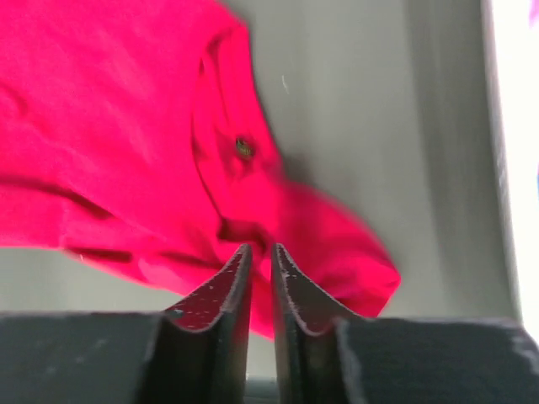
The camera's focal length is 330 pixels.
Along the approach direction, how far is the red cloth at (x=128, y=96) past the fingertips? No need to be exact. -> 15 cm more.
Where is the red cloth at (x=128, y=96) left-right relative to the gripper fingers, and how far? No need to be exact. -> I'd say 11 cm to the left.
